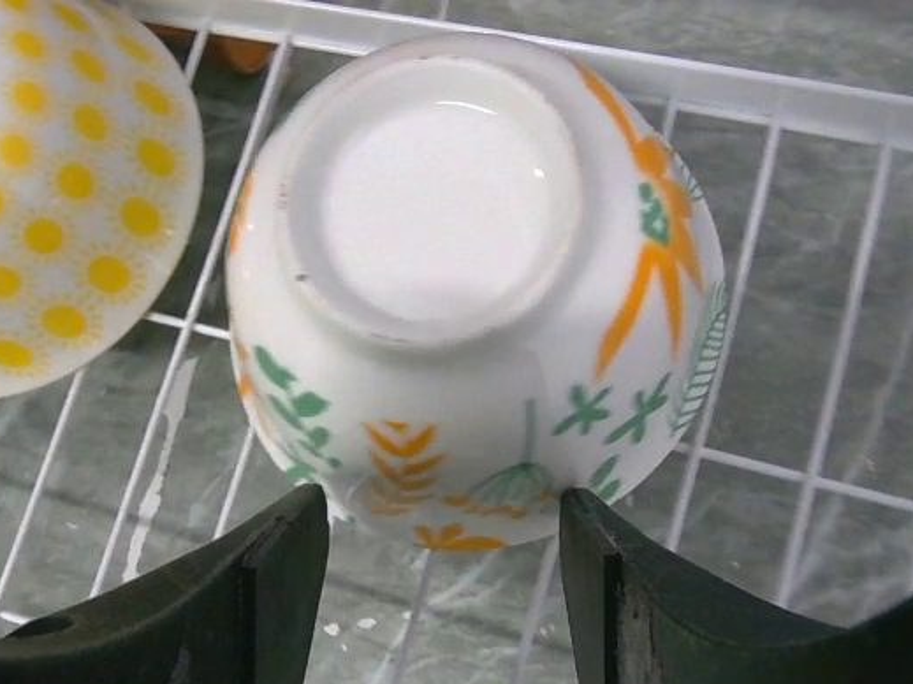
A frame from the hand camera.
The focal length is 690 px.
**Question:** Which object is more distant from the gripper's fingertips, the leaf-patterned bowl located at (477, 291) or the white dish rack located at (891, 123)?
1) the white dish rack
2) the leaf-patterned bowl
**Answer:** 1)

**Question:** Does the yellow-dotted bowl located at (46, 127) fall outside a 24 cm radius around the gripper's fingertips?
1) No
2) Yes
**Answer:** 1)

